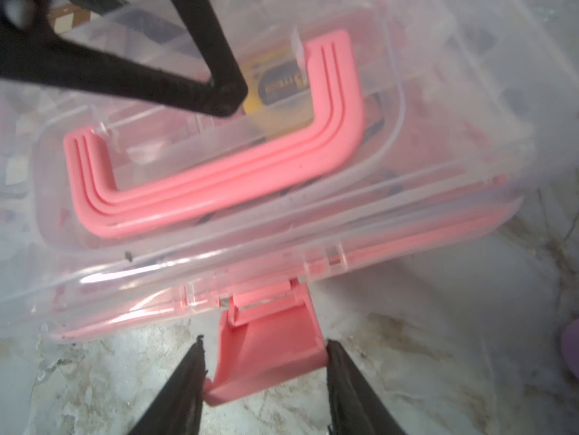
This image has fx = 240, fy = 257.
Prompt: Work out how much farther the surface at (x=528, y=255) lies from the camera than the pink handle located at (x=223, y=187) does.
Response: That's about 10.5 centimetres.

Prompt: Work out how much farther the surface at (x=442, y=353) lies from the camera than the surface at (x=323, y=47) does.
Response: That's about 9.7 centimetres.

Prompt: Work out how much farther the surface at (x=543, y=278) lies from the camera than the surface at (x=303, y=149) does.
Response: That's about 10.7 centimetres.

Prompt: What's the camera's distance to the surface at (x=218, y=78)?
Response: Estimated at 7.3 centimetres.

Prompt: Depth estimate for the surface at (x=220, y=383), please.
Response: It's 6.9 centimetres away.

